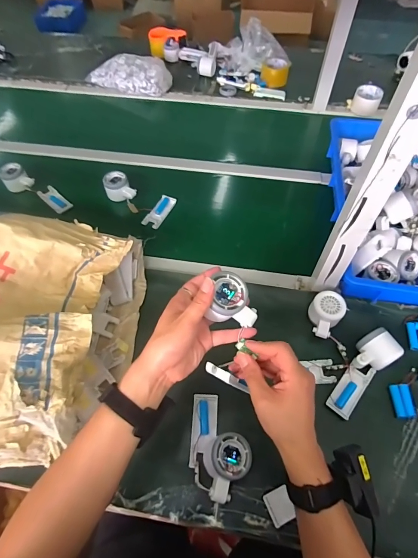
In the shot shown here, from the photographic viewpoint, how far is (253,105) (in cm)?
116.1

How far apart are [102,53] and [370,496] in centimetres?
174.2

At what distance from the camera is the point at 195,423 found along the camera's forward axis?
1.746 ft

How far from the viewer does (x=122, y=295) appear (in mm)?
650

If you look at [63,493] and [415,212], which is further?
[415,212]

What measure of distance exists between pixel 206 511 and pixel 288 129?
1.178 meters

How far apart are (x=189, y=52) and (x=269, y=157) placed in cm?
53.5

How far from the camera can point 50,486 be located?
1.182 feet

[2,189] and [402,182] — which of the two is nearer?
[402,182]

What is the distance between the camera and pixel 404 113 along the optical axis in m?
0.352

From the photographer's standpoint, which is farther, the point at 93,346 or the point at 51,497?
the point at 93,346

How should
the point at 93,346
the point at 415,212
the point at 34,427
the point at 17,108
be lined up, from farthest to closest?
1. the point at 17,108
2. the point at 415,212
3. the point at 93,346
4. the point at 34,427

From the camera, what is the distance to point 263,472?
1.661 ft

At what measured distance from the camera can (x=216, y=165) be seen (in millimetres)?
1003

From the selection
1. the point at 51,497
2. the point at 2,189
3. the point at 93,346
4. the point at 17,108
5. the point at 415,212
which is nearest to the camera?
the point at 51,497

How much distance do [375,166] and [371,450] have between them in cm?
42.4

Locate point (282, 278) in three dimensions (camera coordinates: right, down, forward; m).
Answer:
(0.157, -0.003, 0.695)

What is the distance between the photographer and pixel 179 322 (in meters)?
0.393

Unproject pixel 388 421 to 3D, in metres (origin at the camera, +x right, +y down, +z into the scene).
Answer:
(0.294, 0.231, 0.543)

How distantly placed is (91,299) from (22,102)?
1.097 meters

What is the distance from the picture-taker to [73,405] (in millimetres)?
448

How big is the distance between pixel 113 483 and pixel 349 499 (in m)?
0.268

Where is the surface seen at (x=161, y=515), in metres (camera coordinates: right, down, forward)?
(-0.069, 0.339, 0.482)
